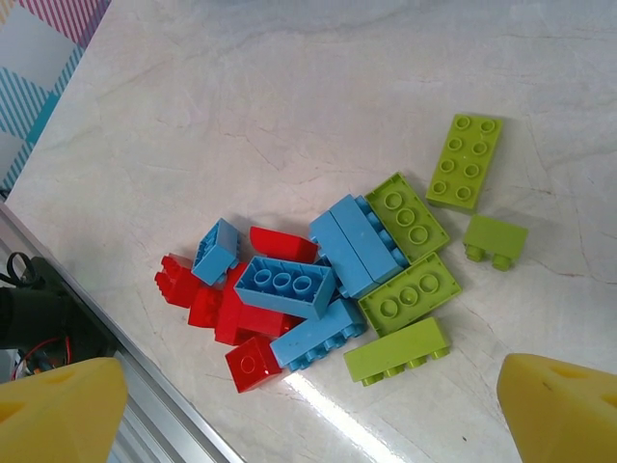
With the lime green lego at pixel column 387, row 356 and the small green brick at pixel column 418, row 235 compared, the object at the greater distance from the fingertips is the small green brick.
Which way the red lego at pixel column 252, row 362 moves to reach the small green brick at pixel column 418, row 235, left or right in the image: right.
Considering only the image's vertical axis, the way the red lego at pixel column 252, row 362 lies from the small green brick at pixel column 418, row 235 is down.
